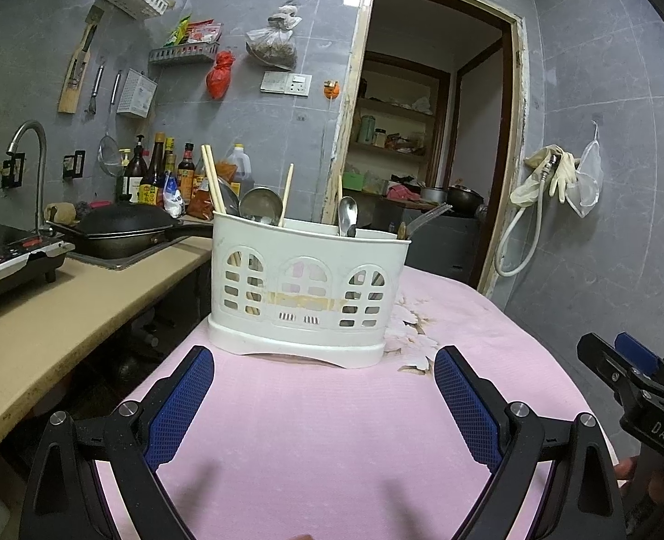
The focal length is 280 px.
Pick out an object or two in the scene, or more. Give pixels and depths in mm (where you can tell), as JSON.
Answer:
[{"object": "black wok", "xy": [121, 231], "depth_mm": 444}, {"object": "pink tablecloth", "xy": [320, 444], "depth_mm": 167}, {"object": "fork", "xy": [428, 219]}, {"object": "white plastic utensil caddy", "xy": [306, 291], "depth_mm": 238}, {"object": "beige counter", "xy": [43, 328]}, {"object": "induction cooker", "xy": [2, 264]}]

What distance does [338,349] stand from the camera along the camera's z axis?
257mm

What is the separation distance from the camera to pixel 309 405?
0.20 metres

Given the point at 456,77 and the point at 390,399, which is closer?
the point at 390,399

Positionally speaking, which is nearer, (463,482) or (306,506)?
(306,506)

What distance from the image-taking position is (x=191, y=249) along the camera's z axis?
0.51m

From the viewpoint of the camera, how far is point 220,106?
84.1cm

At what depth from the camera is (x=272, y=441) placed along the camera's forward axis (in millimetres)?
160

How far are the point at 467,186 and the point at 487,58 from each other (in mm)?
944

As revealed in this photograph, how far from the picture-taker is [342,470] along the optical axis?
0.15 m

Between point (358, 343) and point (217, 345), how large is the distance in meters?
0.14

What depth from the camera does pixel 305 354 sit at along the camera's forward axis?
0.827 ft

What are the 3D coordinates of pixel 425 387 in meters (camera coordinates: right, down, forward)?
(0.091, 0.113, 0.247)

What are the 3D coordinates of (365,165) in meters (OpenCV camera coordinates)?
(0.280, -0.848, 2.187)

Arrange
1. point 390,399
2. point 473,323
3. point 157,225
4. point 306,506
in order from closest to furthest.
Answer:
point 306,506 < point 390,399 < point 473,323 < point 157,225

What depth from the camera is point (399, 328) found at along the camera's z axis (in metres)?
0.36

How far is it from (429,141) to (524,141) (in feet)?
4.21

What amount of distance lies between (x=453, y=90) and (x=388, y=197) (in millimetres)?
1117
